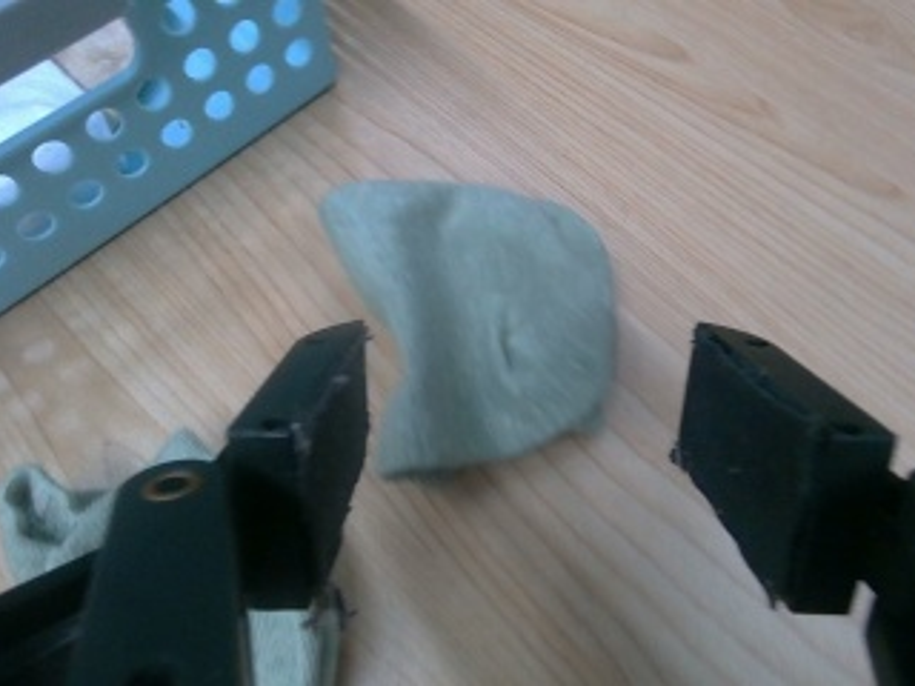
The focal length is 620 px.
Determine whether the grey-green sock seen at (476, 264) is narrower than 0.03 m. no
